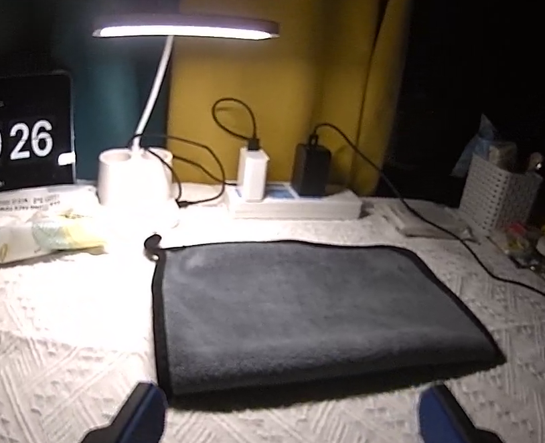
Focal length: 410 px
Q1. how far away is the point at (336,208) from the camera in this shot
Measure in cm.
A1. 56.5 centimeters

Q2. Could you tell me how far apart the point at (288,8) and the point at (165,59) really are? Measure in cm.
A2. 17.3 centimeters

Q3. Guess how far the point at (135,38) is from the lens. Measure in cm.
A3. 47.6 centimeters

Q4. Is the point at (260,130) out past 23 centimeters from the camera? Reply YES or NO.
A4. YES

